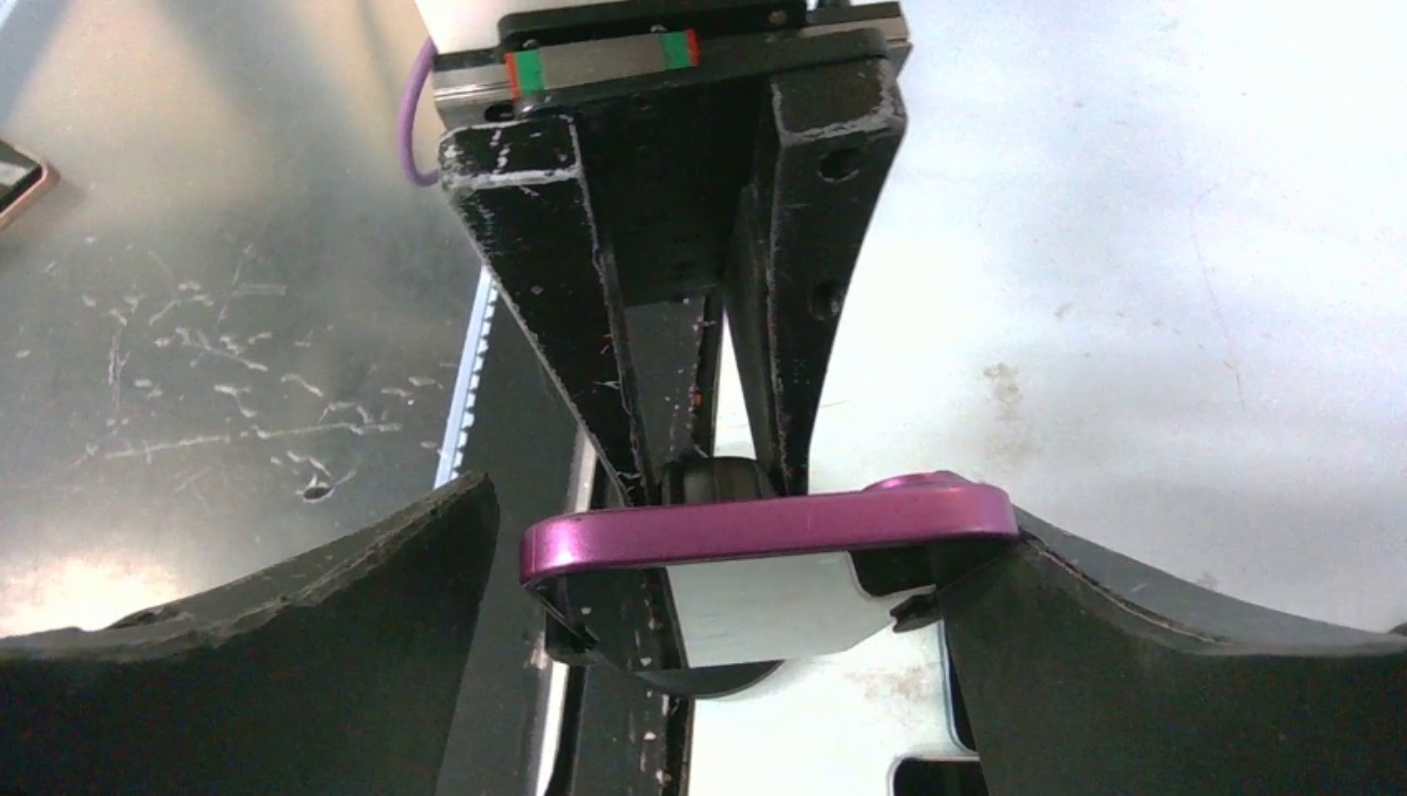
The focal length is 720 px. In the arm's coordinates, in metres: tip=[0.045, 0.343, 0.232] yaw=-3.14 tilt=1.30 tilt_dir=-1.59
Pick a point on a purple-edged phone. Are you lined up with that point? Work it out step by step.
Purple-edged phone: at (715, 584)
Going straight down, the gripper lands at: (703, 500)
Offset right in the picture ≈ 0.000 m
Offset up in the picture ≈ -0.026 m
Picture right, in the arm's axes = (cos(yaw), sin(yaw)) = (cos(-3.14), sin(-3.14)) = (-1.000, -0.002)
Picture up, in the arm's axes = (-sin(yaw), cos(yaw)) = (0.002, -1.000)
Move = offset right × picture right + offset up × picture up = 0.000 × (-1.000, -0.002) + (-0.026) × (0.002, -1.000) = (0.000, 0.026) m
Target = tip + move = (0.045, 0.343) + (0.000, 0.026) = (0.045, 0.369) m
Length of the move = √(0.000² + 0.026²) = 0.026 m
Lined up (within 0.02 m)? 0.026 ≥ 0.02, so no
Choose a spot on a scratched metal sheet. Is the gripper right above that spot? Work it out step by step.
Scratched metal sheet: at (236, 274)
Going straight down, the gripper lands at: (703, 500)
Offset right in the picture ≈ -0.258 m
Offset up in the picture ≈ 0.185 m
Picture right, in the arm's axes = (cos(yaw), sin(yaw)) = (cos(-3.14), sin(-3.14)) = (-1.000, -0.002)
Picture up, in the arm's axes = (-sin(yaw), cos(yaw)) = (0.002, -1.000)
Move = offset right × picture right + offset up × picture up = -0.258 × (-1.000, -0.002) + 0.185 × (0.002, -1.000) = (0.258, -0.184) m
Target = tip + move = (0.045, 0.343) + (0.258, -0.184) = (0.303, 0.159) m
Length of the move = √(0.258² + (-0.184)²) = 0.317 m
Lined up (within 0.02 m)? 0.317 ≥ 0.02, so no
